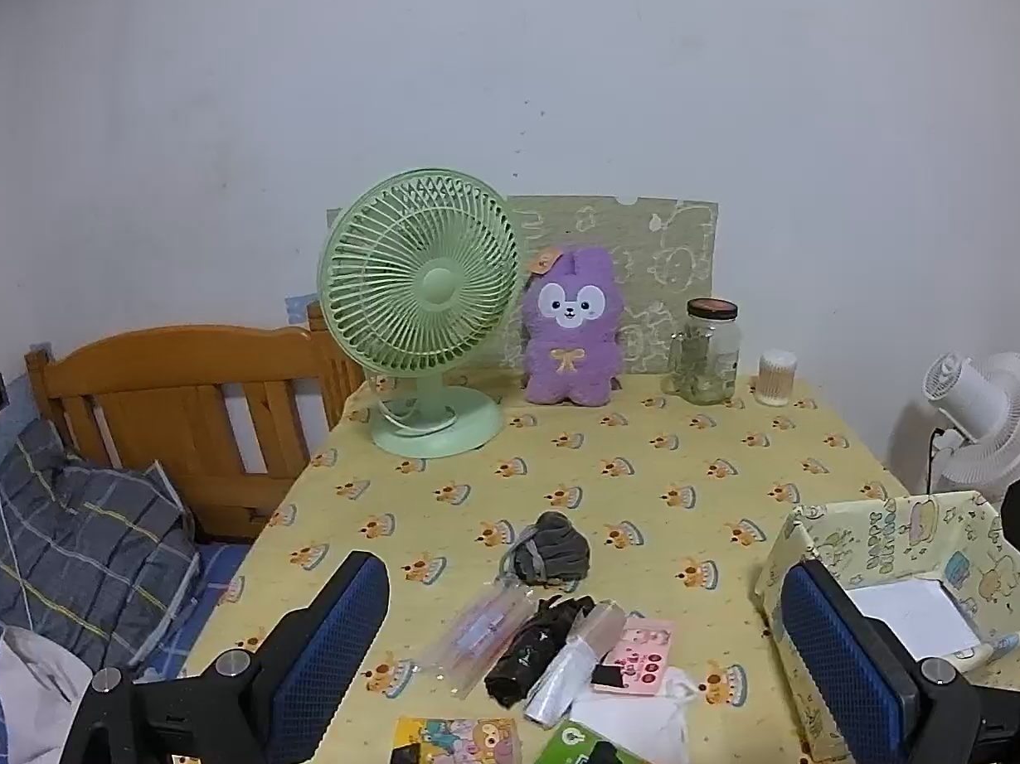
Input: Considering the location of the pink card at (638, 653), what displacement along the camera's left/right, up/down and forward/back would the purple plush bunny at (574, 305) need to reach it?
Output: 1.9 inches to the right, 12.0 inches down, 14.6 inches back
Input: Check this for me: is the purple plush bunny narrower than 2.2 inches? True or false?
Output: false
